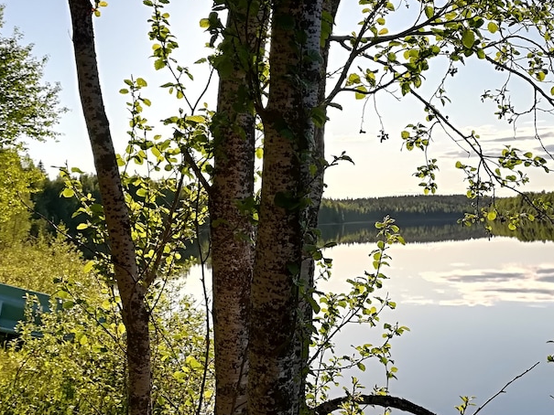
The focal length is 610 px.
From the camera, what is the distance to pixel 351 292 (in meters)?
3.40

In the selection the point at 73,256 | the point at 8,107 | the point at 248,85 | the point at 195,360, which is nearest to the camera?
the point at 248,85

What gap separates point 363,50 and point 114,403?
4.53m

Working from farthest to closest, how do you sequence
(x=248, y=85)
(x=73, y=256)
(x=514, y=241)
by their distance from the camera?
(x=514, y=241) > (x=73, y=256) > (x=248, y=85)

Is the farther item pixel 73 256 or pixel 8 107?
pixel 73 256

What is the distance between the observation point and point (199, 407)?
2719 mm

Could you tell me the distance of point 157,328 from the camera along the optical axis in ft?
10.3

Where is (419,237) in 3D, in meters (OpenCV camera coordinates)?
(16.11, 3.49, 68.52)

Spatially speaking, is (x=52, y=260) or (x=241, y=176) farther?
(x=52, y=260)

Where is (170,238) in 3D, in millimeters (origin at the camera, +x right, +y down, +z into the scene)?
(-582, 176, 3344)

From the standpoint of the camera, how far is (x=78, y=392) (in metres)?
6.30

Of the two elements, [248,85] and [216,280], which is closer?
[248,85]

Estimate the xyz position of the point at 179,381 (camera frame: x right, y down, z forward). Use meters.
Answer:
(-0.70, 1.25, 4.23)

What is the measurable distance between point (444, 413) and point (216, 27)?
28.2 ft

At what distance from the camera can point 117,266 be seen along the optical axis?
103 inches

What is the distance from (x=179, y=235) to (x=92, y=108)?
3.17 feet

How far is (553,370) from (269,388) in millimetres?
11896

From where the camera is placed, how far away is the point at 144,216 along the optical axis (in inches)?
148

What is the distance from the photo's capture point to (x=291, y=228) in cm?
175

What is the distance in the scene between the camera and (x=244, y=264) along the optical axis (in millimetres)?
2505

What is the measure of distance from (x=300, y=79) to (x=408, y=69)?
1383mm

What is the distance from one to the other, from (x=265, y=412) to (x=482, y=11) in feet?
7.44

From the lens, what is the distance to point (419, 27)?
117 inches
